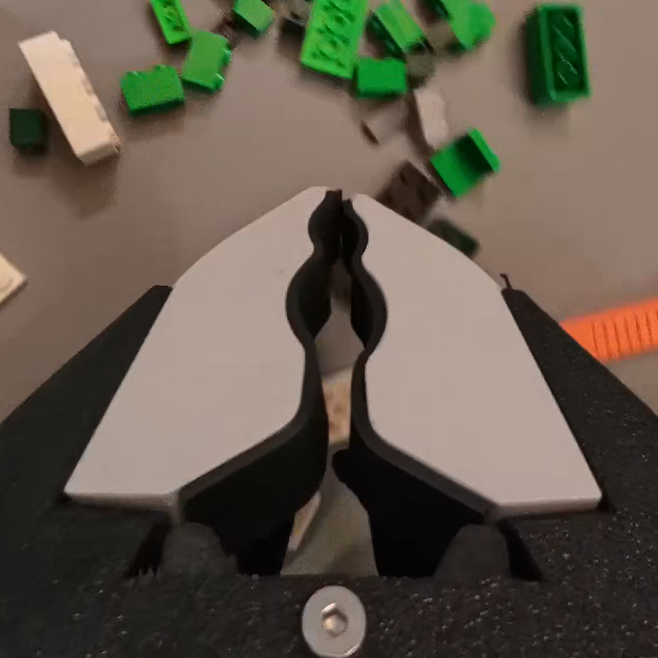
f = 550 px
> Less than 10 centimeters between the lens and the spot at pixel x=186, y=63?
No.
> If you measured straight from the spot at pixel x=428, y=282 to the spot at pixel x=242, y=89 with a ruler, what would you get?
Straight line: 10.5 centimeters.
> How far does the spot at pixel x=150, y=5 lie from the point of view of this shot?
Roughly 15.4 centimeters.
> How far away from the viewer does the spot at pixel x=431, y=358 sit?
Roughly 8.3 centimeters.
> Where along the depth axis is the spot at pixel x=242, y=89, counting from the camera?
Roughly 16.3 centimeters.
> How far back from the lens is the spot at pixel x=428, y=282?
I'd say 9.6 centimeters.
